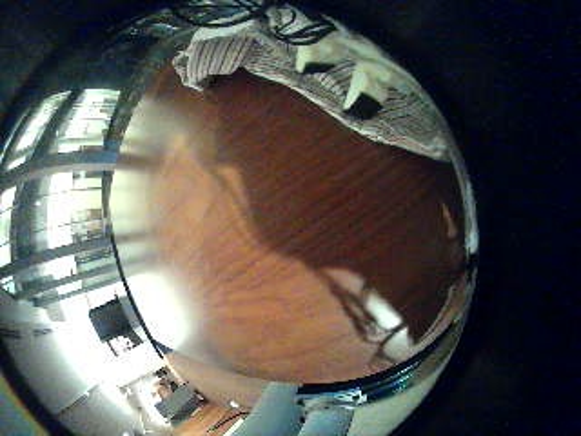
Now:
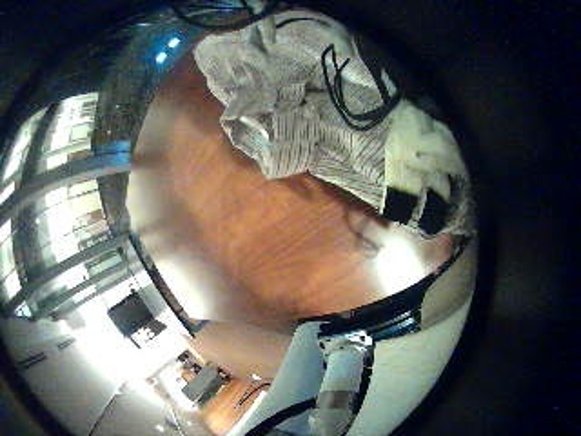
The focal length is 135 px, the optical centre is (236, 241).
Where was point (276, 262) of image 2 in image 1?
[228, 297]
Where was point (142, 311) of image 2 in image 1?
[122, 320]
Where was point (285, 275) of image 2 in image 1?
[242, 320]
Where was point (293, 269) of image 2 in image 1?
[253, 314]
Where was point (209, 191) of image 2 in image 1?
[159, 183]
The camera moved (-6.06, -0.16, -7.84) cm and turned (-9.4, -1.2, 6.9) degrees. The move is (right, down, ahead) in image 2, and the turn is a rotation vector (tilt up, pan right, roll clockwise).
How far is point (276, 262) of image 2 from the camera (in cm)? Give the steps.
Match in image 1: (228, 297)
Lens distortion: small
With the camera's turn undone = (228, 297) rotated by (9.4, 1.2, -6.9) degrees = (236, 273)
Shift in x = 236 - 276 = -40 px
Pixels from centre = 236 - 236 = 0 px
Depth = (focal length · move right - pixels from centre · move ahead) / shift = (135 · (-6.06) - 0 · (-7.84)) / (-40) = (-818.1 - 0) / (-40) = -818.1 / (-40) = 20.5 cm
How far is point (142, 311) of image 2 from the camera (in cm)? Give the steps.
Match in image 1: (122, 320)
Lens distortion: too large to triangulate
Depth ≈ 380.6 cm
